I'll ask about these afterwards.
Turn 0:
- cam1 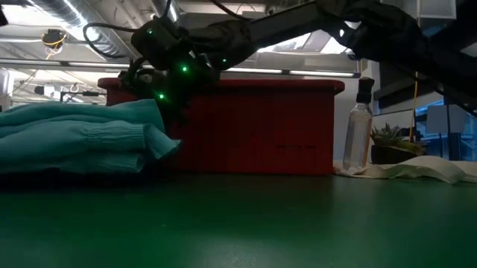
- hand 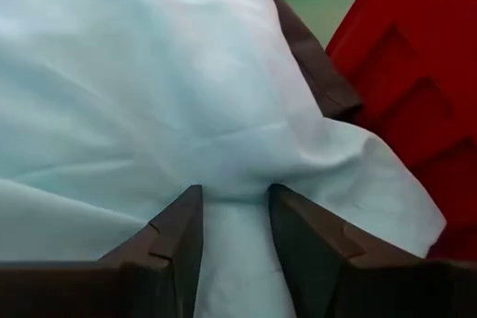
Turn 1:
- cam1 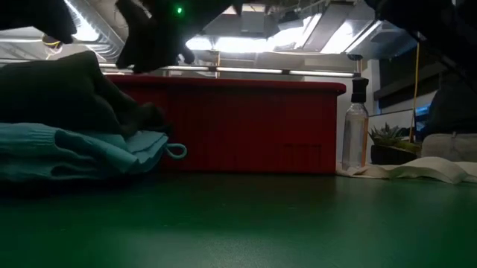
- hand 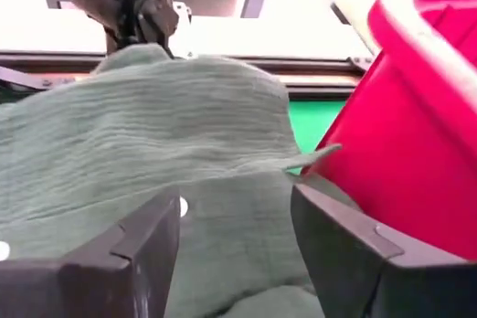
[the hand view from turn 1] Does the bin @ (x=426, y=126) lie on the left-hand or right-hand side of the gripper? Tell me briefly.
Should be right.
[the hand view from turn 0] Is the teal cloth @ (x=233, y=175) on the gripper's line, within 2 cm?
yes
